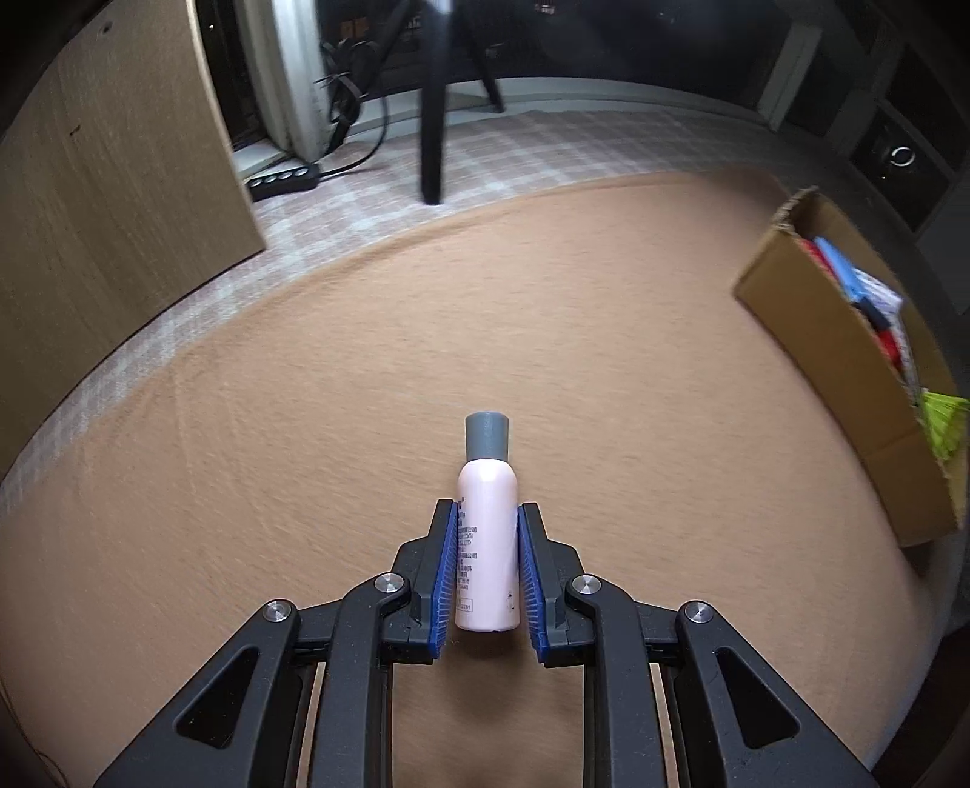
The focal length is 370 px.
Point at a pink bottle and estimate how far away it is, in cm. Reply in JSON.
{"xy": [486, 584], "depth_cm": 10.6}
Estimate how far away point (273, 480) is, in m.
0.14
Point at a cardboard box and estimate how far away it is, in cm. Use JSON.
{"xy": [786, 288], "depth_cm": 15.4}
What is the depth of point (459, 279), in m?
0.18
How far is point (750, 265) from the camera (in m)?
0.17
